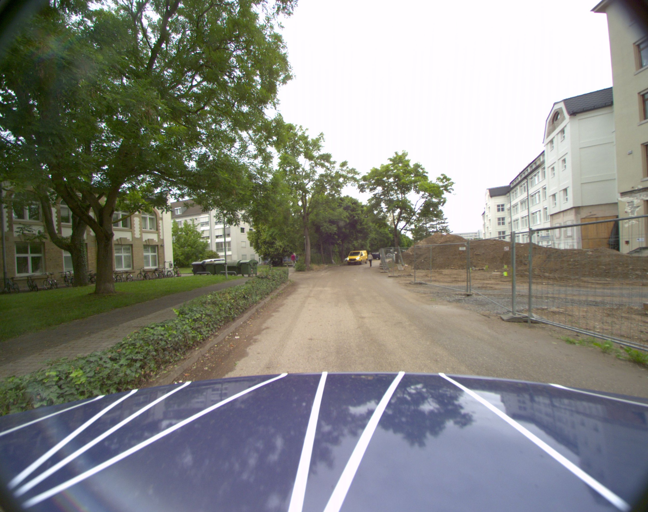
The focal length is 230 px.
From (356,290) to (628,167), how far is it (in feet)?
80.4

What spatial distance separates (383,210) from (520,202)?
54067 millimetres

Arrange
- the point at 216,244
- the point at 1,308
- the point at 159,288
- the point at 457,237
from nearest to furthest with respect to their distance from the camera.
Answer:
the point at 1,308 → the point at 159,288 → the point at 457,237 → the point at 216,244

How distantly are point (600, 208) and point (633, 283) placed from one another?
26808mm

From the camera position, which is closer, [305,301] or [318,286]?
[305,301]

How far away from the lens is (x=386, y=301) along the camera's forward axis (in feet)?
27.8

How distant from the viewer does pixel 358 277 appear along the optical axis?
17.3m

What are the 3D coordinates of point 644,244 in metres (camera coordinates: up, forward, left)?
(1.05, 16.97, -23.84)

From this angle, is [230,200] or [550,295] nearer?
[230,200]

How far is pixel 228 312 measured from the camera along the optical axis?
4.95 metres

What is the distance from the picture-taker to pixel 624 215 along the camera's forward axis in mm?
18008

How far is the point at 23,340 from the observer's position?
4.78 m

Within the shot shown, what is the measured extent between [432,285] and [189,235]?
37.8m

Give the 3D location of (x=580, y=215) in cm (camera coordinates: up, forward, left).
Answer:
(521, 2752, -3091)

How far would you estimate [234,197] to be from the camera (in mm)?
4912

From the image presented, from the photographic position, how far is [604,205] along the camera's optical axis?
26601 mm

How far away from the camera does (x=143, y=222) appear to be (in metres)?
21.7

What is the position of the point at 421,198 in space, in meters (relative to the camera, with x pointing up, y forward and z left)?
(5.07, 19.32, -8.15)

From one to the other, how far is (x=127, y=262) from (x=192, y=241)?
17.0 m

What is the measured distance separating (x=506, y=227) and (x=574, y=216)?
146 ft

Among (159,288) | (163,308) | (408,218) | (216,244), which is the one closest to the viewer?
(163,308)

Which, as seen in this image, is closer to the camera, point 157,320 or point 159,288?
point 157,320

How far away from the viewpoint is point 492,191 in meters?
68.1
